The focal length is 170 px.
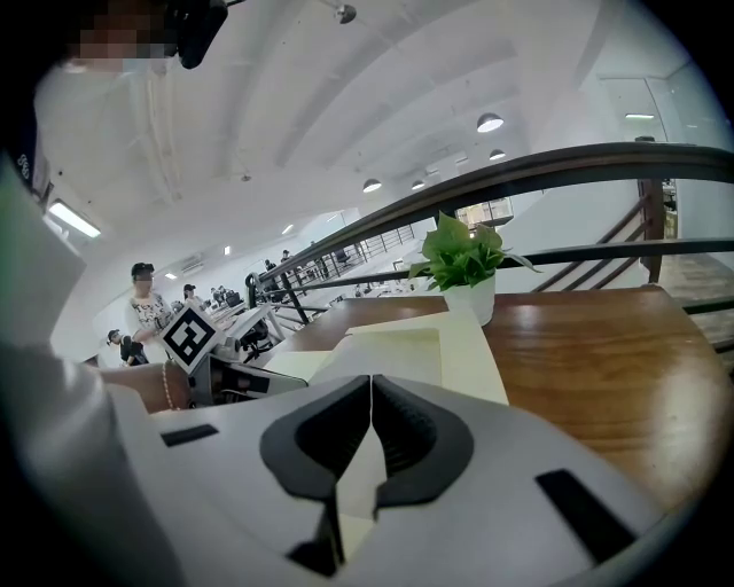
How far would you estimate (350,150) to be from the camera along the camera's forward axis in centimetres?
358.6

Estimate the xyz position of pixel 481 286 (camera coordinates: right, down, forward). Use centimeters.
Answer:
(17.9, -1.2, 25.2)

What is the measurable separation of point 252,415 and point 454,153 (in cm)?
625.3

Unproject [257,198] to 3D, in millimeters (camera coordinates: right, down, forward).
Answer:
(-2601, -2190, 3328)

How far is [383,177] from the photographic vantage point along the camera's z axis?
5008 millimetres

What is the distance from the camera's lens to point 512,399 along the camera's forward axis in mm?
160

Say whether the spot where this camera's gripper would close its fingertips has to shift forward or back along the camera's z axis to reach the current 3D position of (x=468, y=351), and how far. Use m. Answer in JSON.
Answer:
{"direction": "forward", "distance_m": 0.081}

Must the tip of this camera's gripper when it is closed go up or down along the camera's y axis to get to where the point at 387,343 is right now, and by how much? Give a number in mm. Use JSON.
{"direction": "down", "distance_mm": 43}

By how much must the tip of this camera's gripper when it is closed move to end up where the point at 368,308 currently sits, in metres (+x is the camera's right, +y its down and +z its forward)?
(0.004, 0.000, 0.473)

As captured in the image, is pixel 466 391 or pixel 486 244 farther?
pixel 486 244

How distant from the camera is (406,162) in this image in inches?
181.01

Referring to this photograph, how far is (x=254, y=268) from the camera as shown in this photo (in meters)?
4.26

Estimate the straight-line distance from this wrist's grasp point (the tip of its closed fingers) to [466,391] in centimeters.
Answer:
11.6

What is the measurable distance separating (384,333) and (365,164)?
18.018 feet

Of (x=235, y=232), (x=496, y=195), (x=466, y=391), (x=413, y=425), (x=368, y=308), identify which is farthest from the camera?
(x=235, y=232)

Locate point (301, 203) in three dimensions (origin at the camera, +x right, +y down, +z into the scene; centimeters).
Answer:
(-176.0, -230.4, 399.7)

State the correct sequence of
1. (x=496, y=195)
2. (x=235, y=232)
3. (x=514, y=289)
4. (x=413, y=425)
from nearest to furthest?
(x=413, y=425) → (x=496, y=195) → (x=514, y=289) → (x=235, y=232)

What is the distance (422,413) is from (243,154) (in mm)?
4362

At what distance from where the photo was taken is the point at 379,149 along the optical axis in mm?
3803

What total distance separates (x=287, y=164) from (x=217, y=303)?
153.42 inches

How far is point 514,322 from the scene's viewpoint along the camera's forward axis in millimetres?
269

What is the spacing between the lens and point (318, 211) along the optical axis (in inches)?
171.71

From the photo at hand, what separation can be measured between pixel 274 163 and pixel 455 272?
4605 mm

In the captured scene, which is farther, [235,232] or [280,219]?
[280,219]

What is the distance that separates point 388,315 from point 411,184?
6.38m

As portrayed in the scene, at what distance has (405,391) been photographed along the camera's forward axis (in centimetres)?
8.1

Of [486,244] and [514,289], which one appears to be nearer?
[486,244]
